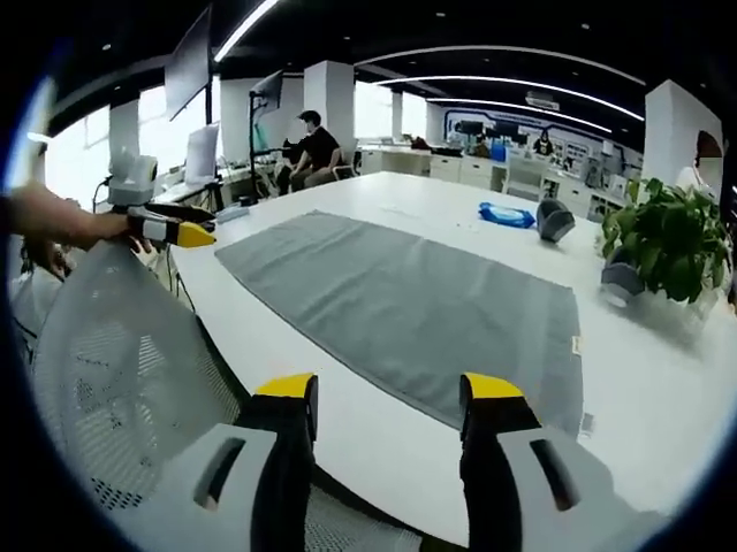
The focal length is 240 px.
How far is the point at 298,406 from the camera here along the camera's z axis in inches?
2.99

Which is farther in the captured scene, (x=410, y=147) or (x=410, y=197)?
(x=410, y=147)

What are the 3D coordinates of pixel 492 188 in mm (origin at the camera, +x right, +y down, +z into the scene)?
(1302, -941, 2549)

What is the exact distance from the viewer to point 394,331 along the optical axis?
299 millimetres

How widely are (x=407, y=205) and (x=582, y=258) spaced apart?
22.00 inches

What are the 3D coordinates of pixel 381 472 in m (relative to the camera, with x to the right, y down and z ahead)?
(0.000, 0.173, 0.152)

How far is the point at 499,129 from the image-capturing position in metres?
4.759

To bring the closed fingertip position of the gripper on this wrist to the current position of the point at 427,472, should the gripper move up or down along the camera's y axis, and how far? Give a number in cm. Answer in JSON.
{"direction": "down", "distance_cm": 11.8}

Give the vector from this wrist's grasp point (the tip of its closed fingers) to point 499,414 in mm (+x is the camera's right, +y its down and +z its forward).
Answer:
(30, -3, -60)

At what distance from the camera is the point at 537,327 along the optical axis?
294 mm

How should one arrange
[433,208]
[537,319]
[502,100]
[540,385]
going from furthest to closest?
[502,100]
[433,208]
[537,319]
[540,385]

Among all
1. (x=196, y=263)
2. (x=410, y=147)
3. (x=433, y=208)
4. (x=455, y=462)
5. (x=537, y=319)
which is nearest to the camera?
(x=455, y=462)

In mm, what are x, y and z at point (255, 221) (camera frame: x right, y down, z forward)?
(-380, -141, 656)

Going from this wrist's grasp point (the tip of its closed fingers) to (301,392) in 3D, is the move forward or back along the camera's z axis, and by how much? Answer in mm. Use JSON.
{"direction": "back", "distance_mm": 42}

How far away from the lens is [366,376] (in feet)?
0.792

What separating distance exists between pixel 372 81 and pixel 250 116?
465.5 cm

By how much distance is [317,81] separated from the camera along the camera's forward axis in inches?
137.05

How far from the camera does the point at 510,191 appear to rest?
2.374m

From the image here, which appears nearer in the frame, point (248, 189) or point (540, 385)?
point (540, 385)

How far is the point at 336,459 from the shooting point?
16.1 cm

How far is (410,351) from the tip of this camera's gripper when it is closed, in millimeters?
151

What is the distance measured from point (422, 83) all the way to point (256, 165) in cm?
548.7

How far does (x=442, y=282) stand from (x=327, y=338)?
20.7 centimetres

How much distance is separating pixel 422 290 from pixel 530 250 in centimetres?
33.2

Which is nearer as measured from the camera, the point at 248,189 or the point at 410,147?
the point at 248,189

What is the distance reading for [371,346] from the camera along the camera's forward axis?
278 millimetres

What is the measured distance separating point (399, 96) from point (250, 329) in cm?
702.3
